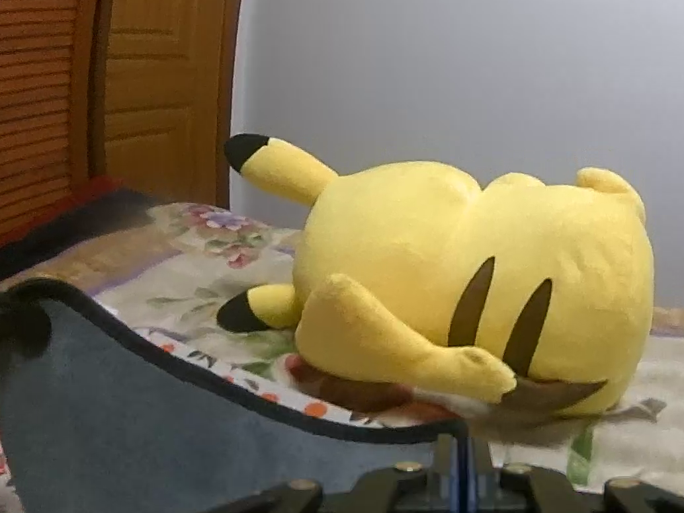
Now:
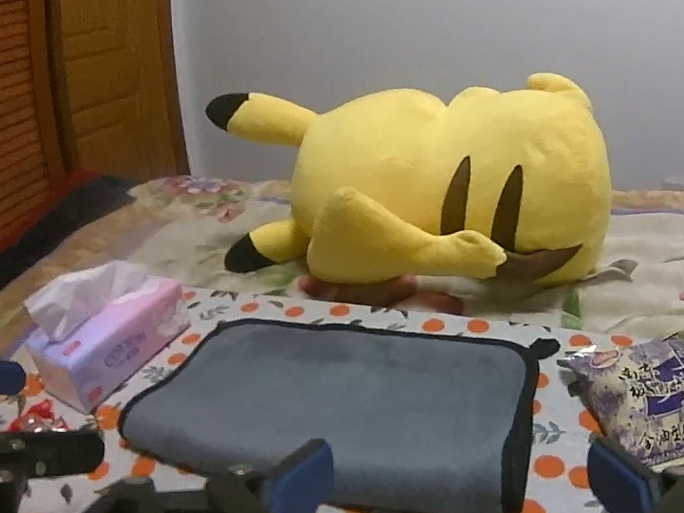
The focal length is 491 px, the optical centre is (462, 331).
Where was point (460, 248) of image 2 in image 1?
[462, 367]
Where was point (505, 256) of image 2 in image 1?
[515, 383]
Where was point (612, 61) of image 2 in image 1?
[672, 158]
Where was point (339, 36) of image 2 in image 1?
[398, 87]
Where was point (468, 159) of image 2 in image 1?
[492, 260]
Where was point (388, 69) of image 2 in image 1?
[443, 130]
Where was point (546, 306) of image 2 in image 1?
[553, 441]
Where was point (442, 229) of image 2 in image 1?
[450, 337]
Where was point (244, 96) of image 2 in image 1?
[264, 140]
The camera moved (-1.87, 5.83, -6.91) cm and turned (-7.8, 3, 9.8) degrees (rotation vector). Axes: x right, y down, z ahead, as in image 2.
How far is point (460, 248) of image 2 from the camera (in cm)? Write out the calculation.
Match in image 1: (462, 367)
Lens distortion: small
Corrected for the turn = (462, 367) rotated by (7.8, -3, -9.8) degrees = (437, 302)
Shift in y = 302 − 248 = 54 px
Pixels from centre = 302 − 331 = -29 px
Depth = (focal length × move down − pixels from centre × move ahead) / shift = (491 × 5.83 − (-29) × (-6.91)) / 54 = (2862.53 − 200.39) / 54 = 2662.14 / 54 = 49.3 cm
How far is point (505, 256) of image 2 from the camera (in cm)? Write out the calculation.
Match in image 1: (515, 383)
Lens distortion: small
Corrected for the turn = (515, 383) rotated by (7.8, -3, -9.8) degrees = (491, 309)
Shift in y = 309 − 256 = 53 px
Pixels from centre = 309 − 331 = -22 px
Depth = (focal length × move down − pixels from centre × move ahead) / shift = (491 × 5.83 − (-22) × (-6.91)) / 53 = (2862.53 − 152.02) / 53 = 2710.51 / 53 = 51.1 cm
